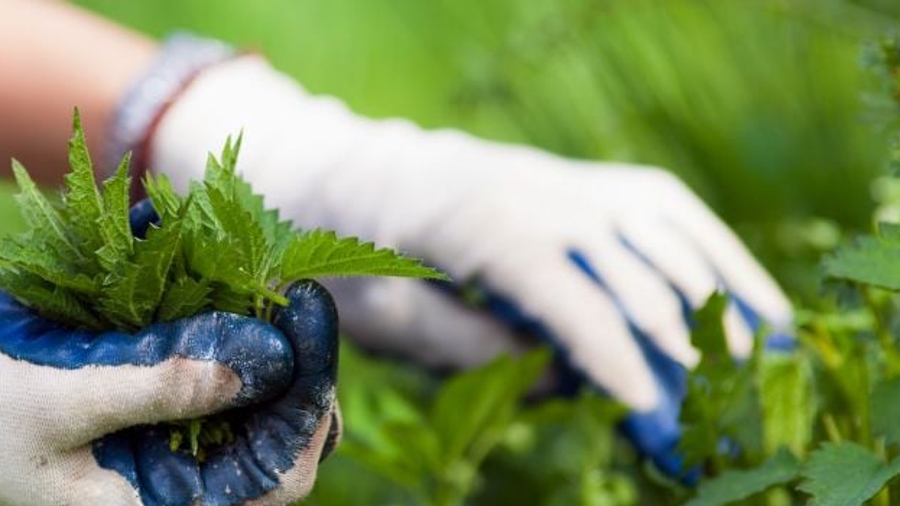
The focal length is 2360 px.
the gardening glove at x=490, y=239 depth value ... 33.5 inches
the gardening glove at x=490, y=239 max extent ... 9.5 inches
